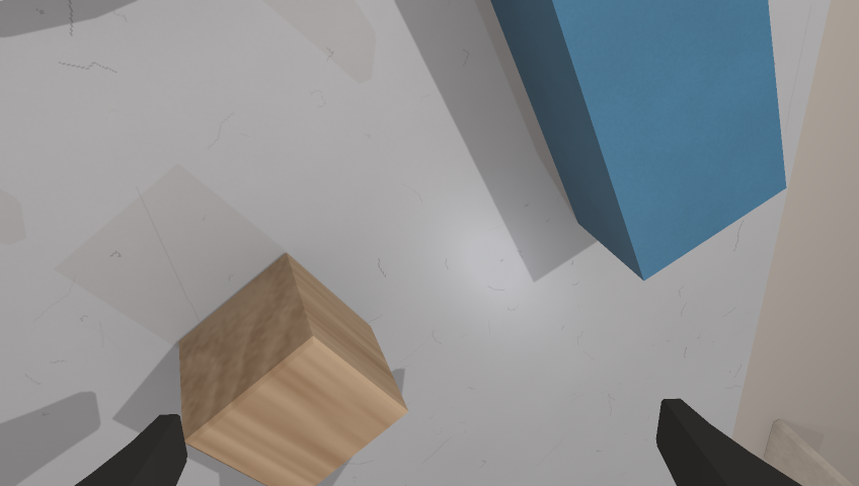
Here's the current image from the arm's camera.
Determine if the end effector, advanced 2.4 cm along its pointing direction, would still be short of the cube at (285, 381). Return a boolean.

false

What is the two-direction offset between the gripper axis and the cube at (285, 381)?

3.3 cm left and 0.5 cm up

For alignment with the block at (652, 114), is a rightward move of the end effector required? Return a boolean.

true

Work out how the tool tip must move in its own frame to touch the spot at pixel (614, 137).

4.8 cm right, 5.9 cm up and 3.5 cm forward

